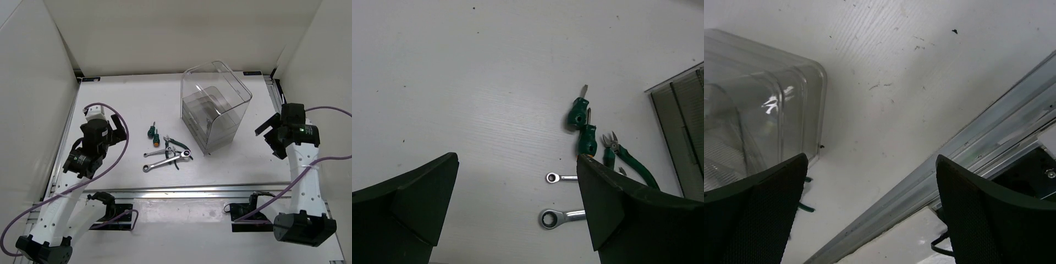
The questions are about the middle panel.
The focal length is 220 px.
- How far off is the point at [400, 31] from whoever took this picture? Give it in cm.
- Around 38.0 cm.
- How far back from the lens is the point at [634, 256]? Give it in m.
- Around 0.076 m.
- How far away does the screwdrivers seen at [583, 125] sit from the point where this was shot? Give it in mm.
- Around 389 mm.
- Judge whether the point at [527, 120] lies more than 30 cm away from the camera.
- Yep.
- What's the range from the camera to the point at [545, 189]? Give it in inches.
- Around 14.9 in.
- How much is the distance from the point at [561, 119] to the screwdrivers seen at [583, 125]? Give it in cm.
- Around 4.2 cm.
